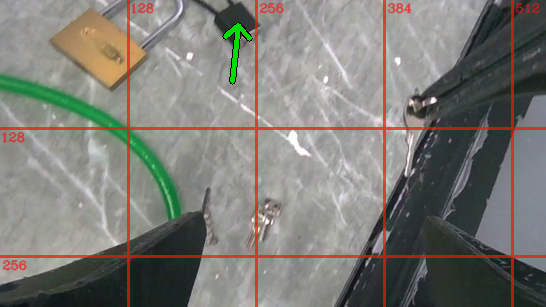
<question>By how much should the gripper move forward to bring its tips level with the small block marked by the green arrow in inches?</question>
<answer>11 in.</answer>
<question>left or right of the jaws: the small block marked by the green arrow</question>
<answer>Left.</answer>
